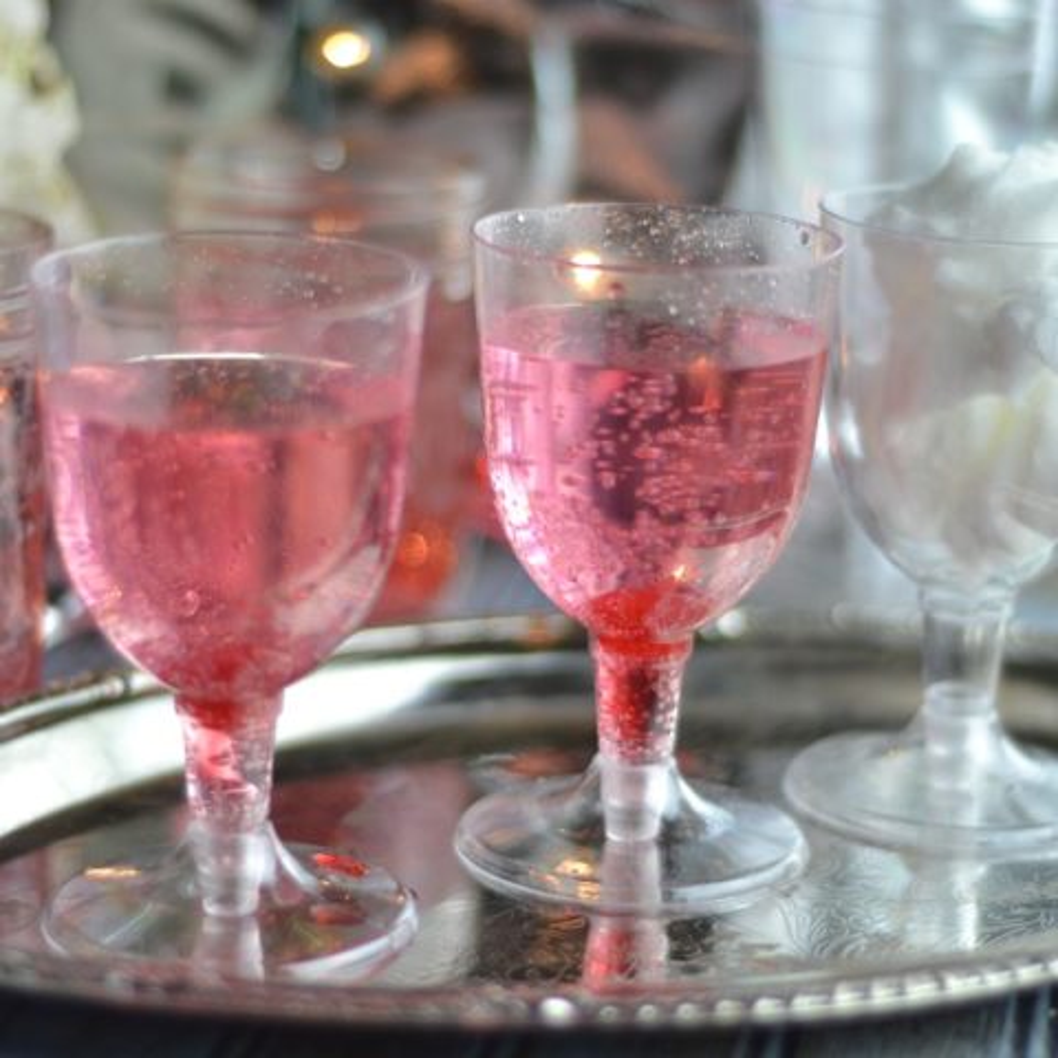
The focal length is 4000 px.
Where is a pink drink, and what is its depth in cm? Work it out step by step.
Position in the image: (223, 512)
Opposite edges: (42, 406), (373, 587)
Apparent size = √((373 - 42)² + (587 - 406)²) = 377 px
Real size ≈ 6.2 cm
Depth = focal length × real size / apparent size = 4000 × 6.2 / 377 = 65.8 cm
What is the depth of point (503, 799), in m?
0.747
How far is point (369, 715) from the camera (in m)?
0.791
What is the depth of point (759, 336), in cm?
67.4
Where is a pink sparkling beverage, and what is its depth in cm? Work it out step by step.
Position in the image: (646, 466)
Opposite edges: (607, 739), (668, 325)
Apparent size = √((668 - 607)² + (739 - 325)²) = 418 px
Real size ≈ 7.1 cm
Depth = focal length × real size / apparent size = 4000 × 7.1 / 418 = 67.9 cm
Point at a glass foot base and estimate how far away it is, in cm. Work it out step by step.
Position in the image: (230, 944)
Opposite edges: (45, 918), (415, 918)
Apparent size = 415 - 45 = 370 px
Real size ≈ 6.3 cm
Depth = focal length × real size / apparent size = 4000 × 6.3 / 370 = 68.1 cm
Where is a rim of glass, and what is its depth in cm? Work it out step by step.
Position in the image: (292, 239)
Opposite edges: (45, 256), (428, 274)
Apparent size = √((428 - 45)² + (274 - 256)²) = 383 px
Real size ≈ 6.4 cm
Depth = focal length × real size / apparent size = 4000 × 6.4 / 383 = 66.8 cm
